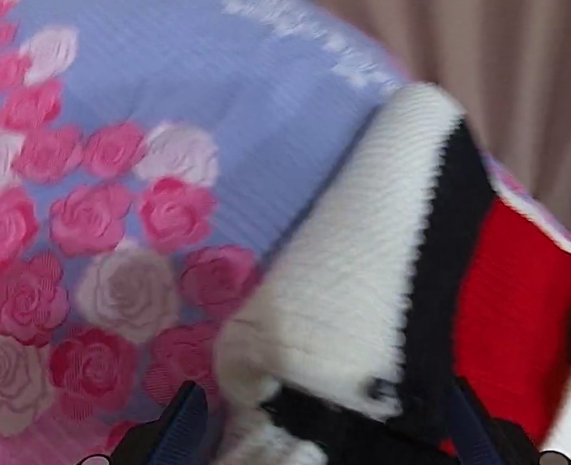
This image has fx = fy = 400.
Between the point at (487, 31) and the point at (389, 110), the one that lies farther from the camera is the point at (487, 31).
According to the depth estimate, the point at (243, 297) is 14.3 cm from the camera.
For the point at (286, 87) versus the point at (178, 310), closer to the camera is the point at (178, 310).
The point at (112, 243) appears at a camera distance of 13.4 cm.
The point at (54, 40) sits 16.7 cm from the camera.
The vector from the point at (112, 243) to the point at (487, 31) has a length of 33.2 cm.
